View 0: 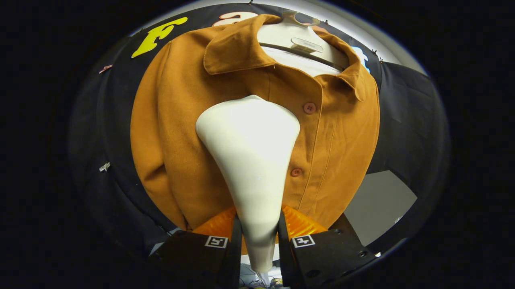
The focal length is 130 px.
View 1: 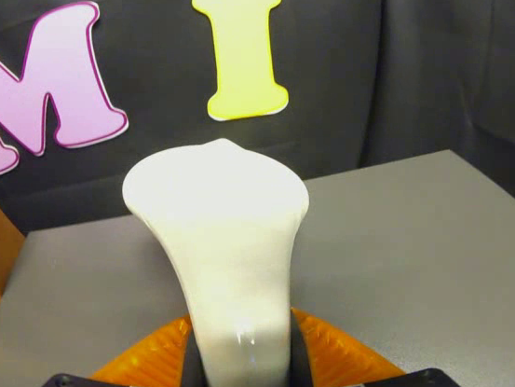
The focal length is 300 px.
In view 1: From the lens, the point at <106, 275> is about 22cm away.
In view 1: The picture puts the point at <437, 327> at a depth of 16cm.
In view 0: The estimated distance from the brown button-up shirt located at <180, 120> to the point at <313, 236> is 16cm.
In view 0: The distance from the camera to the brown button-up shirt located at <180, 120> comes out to 11cm.
